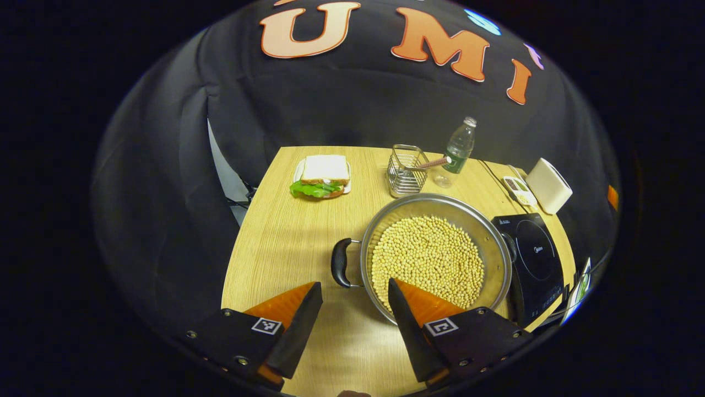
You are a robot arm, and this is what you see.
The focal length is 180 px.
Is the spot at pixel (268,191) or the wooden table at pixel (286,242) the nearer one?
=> wooden table at pixel (286,242)
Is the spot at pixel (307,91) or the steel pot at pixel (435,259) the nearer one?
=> steel pot at pixel (435,259)
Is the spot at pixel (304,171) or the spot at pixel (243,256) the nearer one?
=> spot at pixel (243,256)
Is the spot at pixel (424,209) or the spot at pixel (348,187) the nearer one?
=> spot at pixel (424,209)
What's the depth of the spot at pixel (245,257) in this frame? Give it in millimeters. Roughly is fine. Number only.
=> 257
